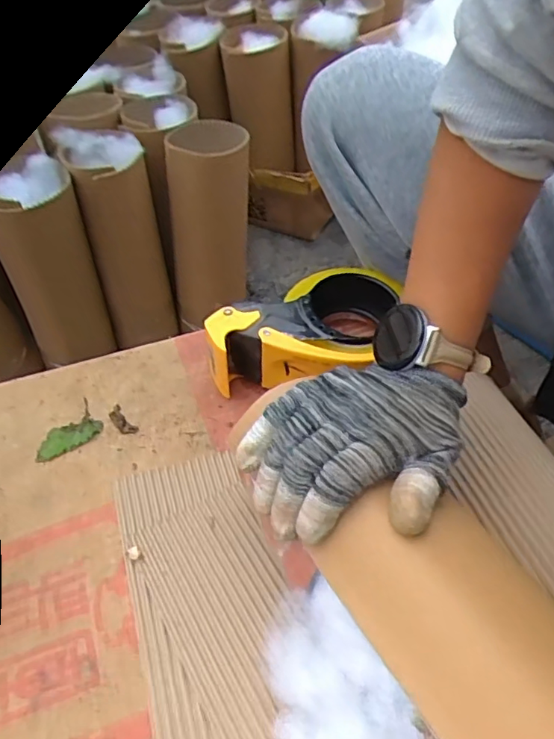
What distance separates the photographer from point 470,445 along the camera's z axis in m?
0.402

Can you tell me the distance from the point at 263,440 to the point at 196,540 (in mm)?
102

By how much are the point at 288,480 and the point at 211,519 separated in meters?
0.109

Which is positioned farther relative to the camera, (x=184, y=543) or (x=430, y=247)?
(x=184, y=543)

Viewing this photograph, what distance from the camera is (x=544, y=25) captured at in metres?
0.247

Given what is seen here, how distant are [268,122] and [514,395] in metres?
0.562

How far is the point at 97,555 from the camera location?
1.220ft

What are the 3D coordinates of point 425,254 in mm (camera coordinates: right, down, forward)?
(86, -67, 322)

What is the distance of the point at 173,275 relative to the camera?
2.285 feet

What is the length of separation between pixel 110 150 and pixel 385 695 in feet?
1.785

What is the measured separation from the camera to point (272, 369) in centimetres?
43.8

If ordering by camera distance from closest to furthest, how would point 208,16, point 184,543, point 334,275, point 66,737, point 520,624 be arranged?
point 520,624, point 66,737, point 184,543, point 334,275, point 208,16

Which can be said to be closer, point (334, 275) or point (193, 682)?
point (193, 682)

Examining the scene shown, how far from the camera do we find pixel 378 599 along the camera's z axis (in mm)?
268

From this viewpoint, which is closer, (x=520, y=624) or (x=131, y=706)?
(x=520, y=624)

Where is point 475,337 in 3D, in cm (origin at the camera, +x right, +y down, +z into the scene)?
(12.1, -2.0, 34.0)

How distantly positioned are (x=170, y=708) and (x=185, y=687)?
0.012m

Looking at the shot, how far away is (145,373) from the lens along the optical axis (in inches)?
18.46

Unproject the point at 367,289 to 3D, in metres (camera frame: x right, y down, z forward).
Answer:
(0.079, -0.070, 0.486)

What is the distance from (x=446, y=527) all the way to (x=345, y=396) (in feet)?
0.283

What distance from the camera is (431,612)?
257mm

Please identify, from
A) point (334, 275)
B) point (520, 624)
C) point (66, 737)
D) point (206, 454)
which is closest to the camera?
point (520, 624)

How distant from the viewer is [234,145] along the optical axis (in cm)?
58.0
